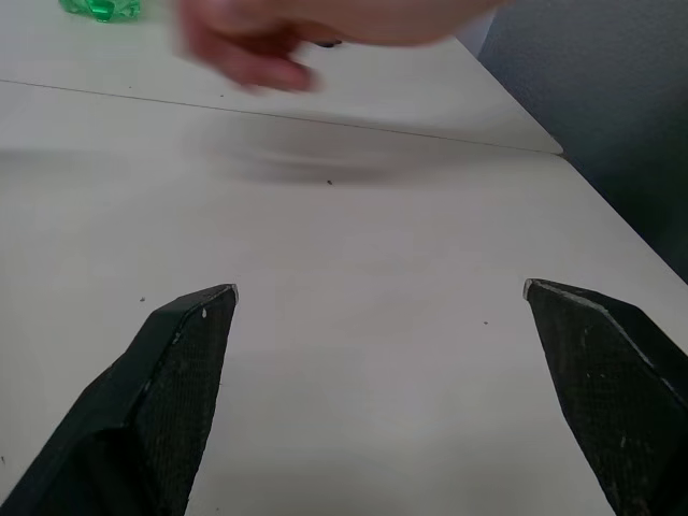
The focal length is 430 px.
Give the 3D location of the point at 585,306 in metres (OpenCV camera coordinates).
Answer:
(0.046, 0.009, 0.079)

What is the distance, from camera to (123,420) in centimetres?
5.6

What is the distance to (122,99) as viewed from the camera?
0.925 feet

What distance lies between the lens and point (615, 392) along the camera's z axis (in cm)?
7.0

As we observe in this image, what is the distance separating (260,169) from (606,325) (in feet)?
0.710

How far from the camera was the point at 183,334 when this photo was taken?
72 mm

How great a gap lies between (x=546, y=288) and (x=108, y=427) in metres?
0.087

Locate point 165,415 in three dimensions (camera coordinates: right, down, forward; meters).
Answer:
(-0.027, 0.024, 0.064)

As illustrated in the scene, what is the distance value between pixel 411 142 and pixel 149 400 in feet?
0.979

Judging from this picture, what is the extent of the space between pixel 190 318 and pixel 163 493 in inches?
1.09

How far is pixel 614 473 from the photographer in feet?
0.229

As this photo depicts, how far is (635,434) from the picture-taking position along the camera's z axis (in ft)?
0.213

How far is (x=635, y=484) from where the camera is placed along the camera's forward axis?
0.212 ft

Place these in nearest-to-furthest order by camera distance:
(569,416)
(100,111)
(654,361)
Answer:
1. (654,361)
2. (569,416)
3. (100,111)

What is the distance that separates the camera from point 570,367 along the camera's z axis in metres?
0.084

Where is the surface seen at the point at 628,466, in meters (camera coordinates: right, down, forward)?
(0.046, 0.033, 0.066)

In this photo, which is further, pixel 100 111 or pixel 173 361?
pixel 100 111

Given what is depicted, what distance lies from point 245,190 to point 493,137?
238 mm

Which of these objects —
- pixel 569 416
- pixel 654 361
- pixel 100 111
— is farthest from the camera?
pixel 100 111

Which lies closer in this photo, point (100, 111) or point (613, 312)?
point (613, 312)

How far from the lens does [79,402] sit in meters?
0.060

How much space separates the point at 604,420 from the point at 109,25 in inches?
17.24
